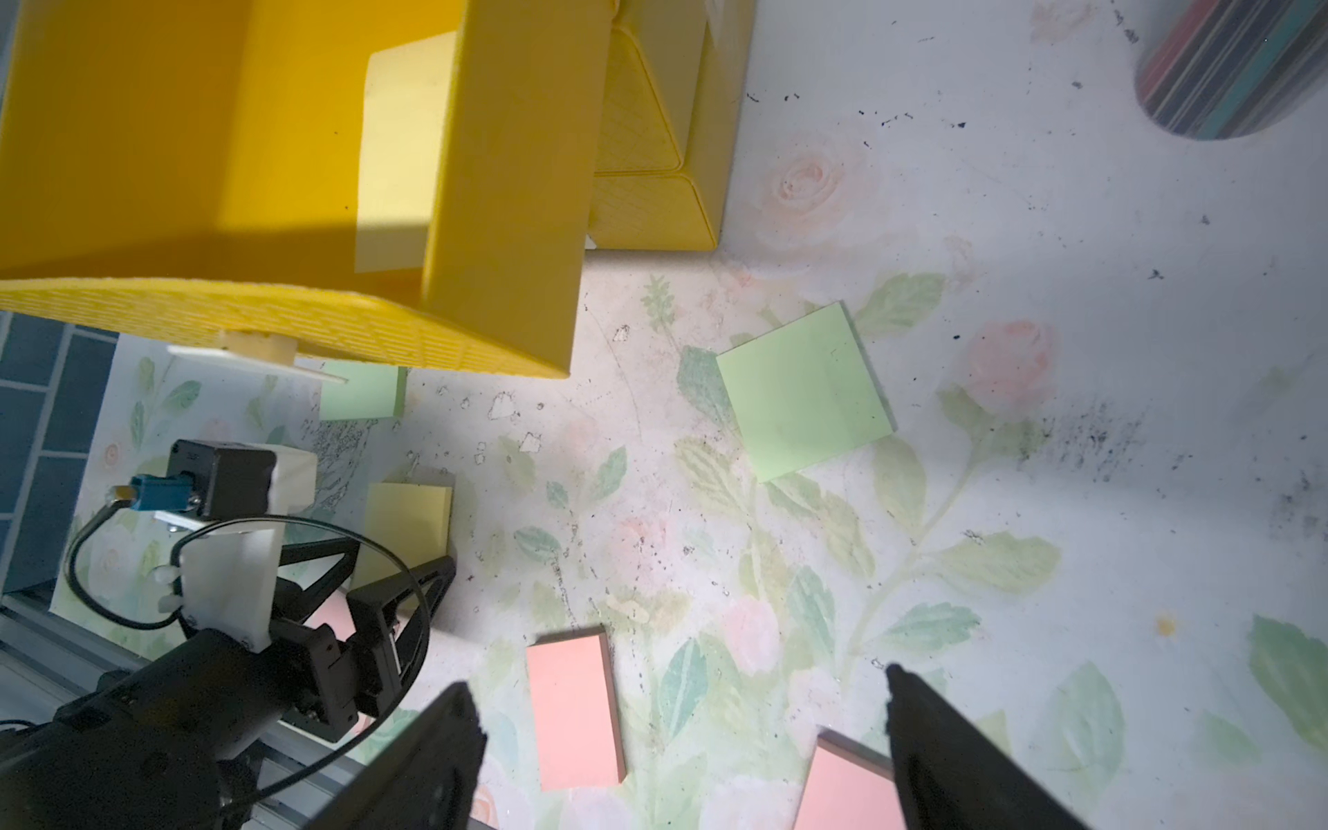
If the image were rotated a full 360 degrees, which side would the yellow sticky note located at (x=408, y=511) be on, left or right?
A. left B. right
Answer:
A
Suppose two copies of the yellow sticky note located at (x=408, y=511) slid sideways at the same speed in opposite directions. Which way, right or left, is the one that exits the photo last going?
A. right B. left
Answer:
A
